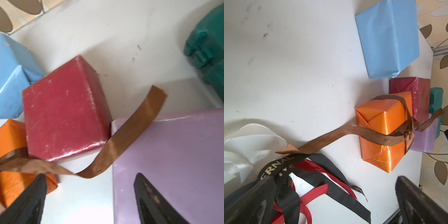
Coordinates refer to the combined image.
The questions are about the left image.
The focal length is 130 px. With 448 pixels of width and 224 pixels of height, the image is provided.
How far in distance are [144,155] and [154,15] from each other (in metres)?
0.24

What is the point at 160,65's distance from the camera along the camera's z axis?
0.764ft

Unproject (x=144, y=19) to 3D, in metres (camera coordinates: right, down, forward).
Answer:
(0.060, -0.168, 0.256)

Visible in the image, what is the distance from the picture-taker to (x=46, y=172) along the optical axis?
17.0 centimetres

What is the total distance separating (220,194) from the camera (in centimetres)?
13.2

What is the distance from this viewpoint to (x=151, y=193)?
0.267 feet

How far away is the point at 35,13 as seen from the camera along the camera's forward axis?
339 millimetres

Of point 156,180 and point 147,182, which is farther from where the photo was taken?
point 156,180

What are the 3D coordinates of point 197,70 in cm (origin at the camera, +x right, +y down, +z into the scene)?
(12.6, -5.9, 21.8)

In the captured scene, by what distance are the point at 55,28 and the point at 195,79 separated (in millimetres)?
331

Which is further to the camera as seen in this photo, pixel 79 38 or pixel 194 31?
pixel 79 38

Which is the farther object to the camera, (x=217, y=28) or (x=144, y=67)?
(x=144, y=67)

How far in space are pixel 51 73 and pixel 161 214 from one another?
8.10 inches

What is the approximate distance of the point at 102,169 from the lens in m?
0.15

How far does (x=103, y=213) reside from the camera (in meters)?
0.22

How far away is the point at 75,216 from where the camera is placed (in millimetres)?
224
